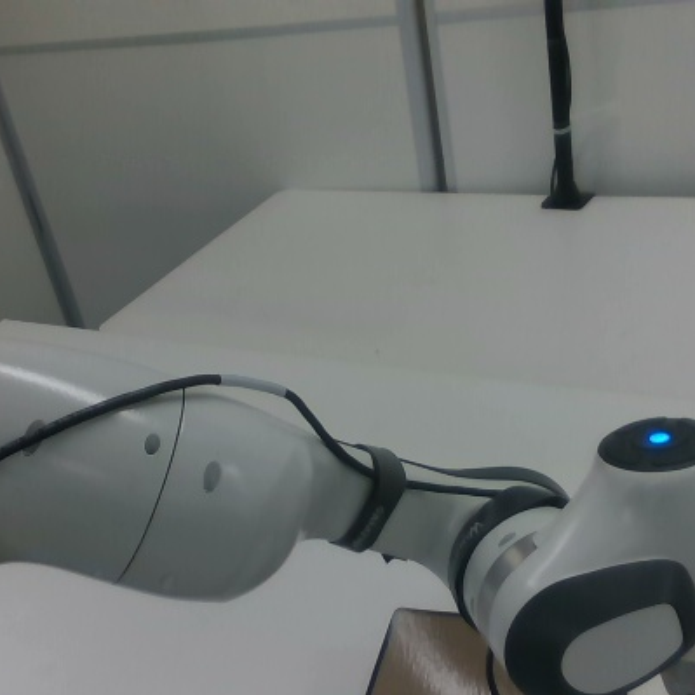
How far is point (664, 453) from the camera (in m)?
0.577
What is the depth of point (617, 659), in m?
0.575
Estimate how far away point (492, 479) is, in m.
0.683
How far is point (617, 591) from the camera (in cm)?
56.8
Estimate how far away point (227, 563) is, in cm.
50.5
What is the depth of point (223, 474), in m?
0.495
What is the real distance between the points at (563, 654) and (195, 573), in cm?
20.6
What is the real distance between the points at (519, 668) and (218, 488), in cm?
21.0
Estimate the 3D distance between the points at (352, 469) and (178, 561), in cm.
16.1
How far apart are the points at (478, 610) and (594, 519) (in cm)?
9.2
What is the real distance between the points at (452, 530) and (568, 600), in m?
0.116
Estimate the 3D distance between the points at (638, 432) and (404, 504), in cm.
14.7
